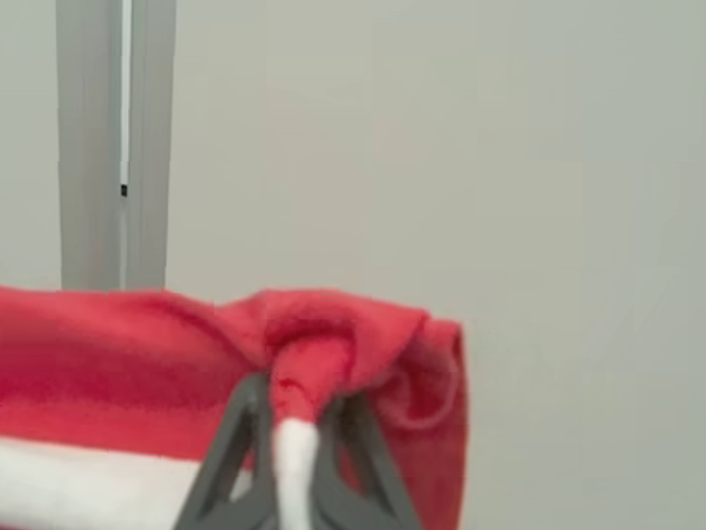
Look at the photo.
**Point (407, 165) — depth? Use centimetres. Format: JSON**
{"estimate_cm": 48.4}

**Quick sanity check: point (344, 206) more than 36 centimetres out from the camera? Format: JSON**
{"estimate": true}

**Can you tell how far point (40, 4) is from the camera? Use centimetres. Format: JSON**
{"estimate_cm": 50.0}

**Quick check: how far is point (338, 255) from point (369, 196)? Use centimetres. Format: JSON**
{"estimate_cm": 4.1}

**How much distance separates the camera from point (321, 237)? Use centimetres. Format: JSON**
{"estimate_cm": 50.4}

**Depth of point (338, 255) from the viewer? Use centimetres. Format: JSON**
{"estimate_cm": 50.5}

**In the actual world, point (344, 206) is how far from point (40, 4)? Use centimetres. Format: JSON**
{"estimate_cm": 22.8}

